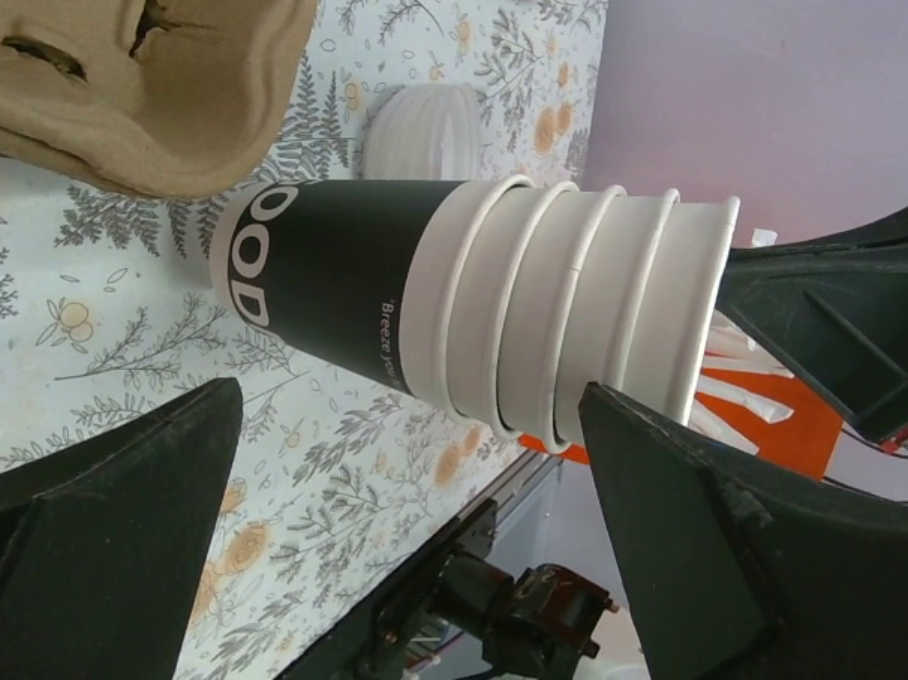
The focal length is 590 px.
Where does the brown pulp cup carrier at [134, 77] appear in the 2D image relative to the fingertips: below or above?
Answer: above
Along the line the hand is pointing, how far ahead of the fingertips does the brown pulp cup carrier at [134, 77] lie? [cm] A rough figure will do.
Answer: 9
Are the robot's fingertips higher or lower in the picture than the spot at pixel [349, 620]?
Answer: higher
